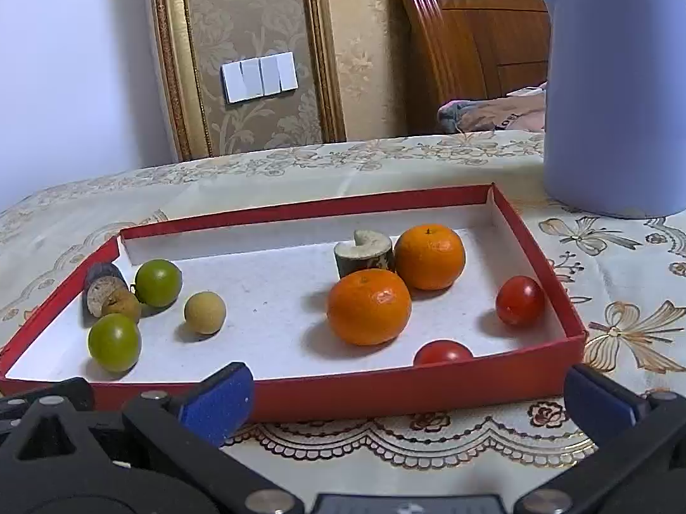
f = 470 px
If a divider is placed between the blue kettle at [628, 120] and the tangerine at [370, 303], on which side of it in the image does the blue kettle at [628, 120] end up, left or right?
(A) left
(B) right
B
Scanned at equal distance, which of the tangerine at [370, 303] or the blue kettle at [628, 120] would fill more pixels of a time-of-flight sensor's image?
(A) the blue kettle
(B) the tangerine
A
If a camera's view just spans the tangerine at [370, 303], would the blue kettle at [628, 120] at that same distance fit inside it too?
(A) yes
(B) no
B
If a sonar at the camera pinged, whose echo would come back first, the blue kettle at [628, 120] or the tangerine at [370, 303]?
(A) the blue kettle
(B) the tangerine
B
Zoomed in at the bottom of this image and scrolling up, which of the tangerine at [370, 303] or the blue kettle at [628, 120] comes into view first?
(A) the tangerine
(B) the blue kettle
A
